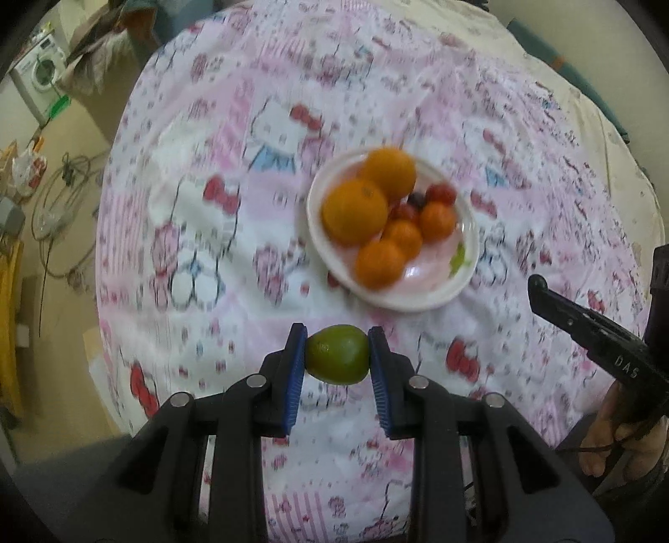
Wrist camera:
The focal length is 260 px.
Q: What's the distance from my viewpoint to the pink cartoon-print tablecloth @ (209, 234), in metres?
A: Around 0.221 m.
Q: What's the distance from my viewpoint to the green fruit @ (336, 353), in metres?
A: Around 0.106 m.
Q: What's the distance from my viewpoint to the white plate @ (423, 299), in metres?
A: Around 0.235 m.
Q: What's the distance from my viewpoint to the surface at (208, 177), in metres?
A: Around 0.229 m.
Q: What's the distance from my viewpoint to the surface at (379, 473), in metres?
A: Around 0.181 m.
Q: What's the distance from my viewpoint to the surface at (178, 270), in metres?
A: Around 0.200 m.
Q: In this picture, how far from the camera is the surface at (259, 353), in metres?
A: The surface at (259, 353) sits about 0.203 m away.
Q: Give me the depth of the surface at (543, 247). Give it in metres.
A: 0.303 m.
